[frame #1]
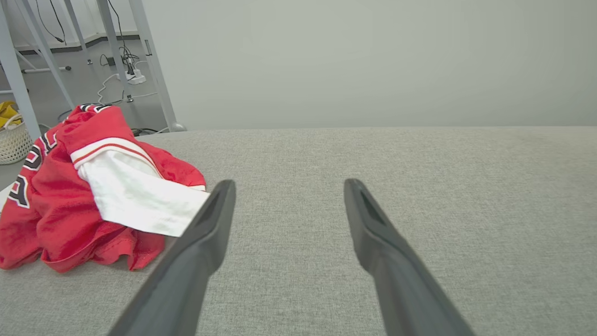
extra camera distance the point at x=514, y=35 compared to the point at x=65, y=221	34.6 centimeters
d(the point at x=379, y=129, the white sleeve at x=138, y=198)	36.7 centimeters
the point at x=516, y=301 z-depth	22.0 centimeters
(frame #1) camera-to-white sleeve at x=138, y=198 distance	22.8 centimeters
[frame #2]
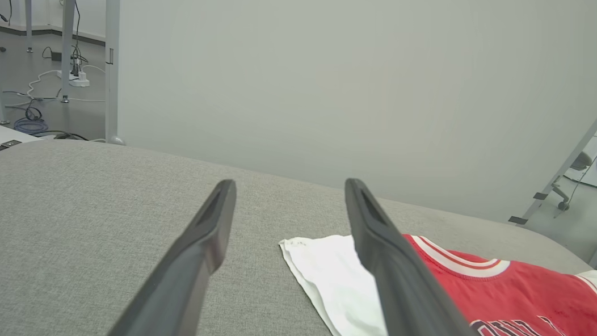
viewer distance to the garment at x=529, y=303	33.0 centimeters
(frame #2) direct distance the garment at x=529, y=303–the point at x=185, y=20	72.7 centimeters
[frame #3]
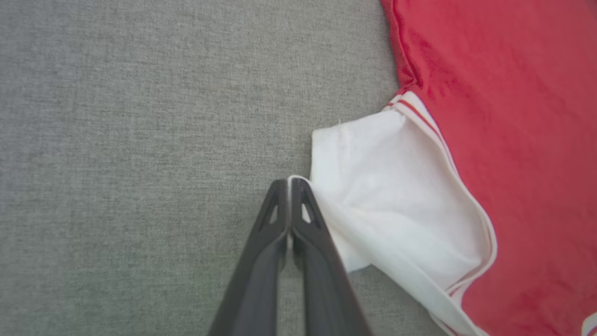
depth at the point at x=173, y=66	12.5 centimeters
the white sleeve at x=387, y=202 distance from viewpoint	13.6 centimeters
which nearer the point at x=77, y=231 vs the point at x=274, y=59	The point at x=77, y=231
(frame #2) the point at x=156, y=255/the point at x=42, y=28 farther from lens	The point at x=42, y=28
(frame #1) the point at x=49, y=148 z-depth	26.6 centimeters
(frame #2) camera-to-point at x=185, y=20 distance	55.9 centimeters
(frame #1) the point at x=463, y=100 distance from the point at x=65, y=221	75.4 centimeters
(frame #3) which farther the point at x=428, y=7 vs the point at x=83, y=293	The point at x=428, y=7
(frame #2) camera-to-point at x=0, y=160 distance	32.5 centimeters
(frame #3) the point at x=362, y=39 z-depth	16.5 centimeters
